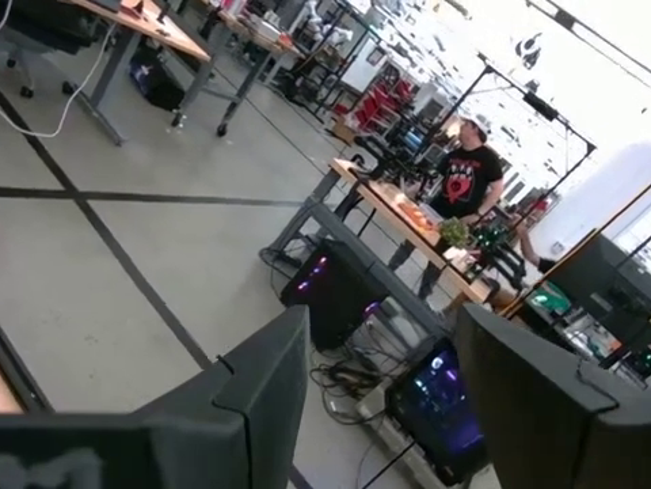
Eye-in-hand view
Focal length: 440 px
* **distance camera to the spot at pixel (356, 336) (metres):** 2.91
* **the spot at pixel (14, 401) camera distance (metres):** 0.53
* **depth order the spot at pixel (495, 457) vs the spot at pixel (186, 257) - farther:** spot at pixel (186, 257)
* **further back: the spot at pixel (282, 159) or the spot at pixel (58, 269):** spot at pixel (282, 159)
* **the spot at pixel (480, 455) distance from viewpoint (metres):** 2.02
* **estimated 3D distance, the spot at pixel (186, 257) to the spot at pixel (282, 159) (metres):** 2.61
